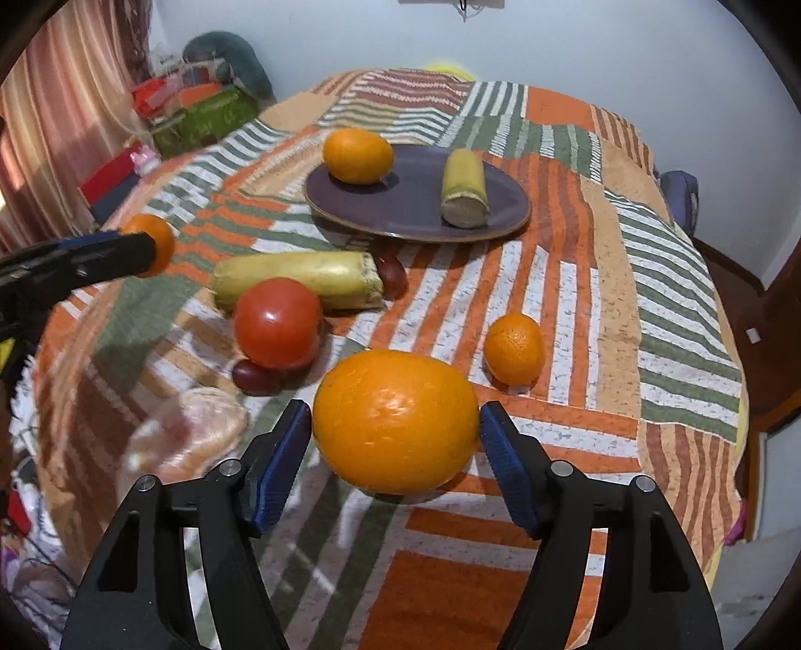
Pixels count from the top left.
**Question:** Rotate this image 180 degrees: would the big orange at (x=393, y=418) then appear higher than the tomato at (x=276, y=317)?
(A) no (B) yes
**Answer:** B

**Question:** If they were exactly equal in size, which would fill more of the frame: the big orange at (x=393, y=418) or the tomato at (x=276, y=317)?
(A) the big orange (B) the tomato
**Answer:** A

